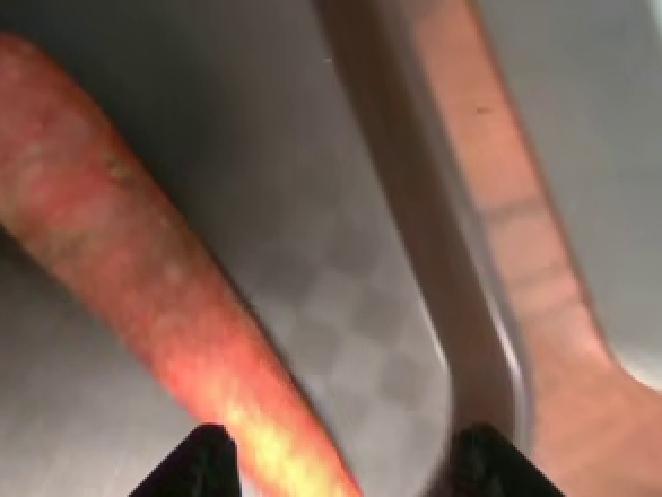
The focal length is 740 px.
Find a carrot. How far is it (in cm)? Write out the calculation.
Position in the image: (39, 157)
Edges: (121, 339), (209, 254)
Apparent size = √((209 − 121)² + (339 − 254)²) = 122 px
Actual size ≈ 2.3 cm
Depth = focal length × actual size ÷ apparent size = 740 × 2.3 ÷ 122 = 14.0 cm
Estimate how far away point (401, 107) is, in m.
0.172
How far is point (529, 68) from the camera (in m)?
0.176
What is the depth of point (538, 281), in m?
0.189
